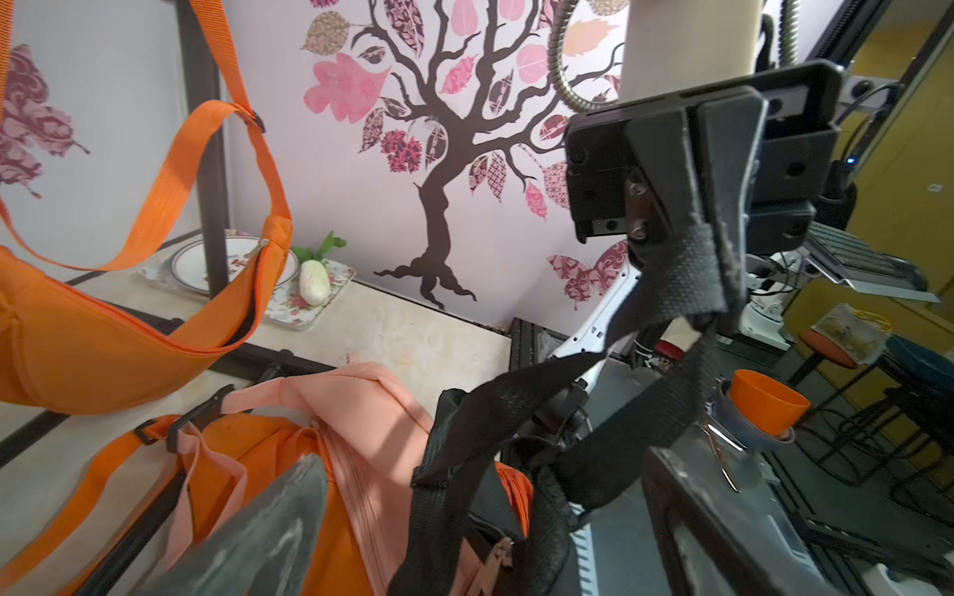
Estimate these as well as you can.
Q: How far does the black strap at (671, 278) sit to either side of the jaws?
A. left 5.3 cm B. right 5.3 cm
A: B. right 5.3 cm
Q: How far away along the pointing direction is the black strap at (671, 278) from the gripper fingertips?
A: 2.1 cm
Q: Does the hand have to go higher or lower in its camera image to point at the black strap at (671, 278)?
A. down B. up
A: B. up
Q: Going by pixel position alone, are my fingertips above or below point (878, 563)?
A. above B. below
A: A. above
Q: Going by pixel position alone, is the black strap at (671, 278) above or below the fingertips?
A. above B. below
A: A. above
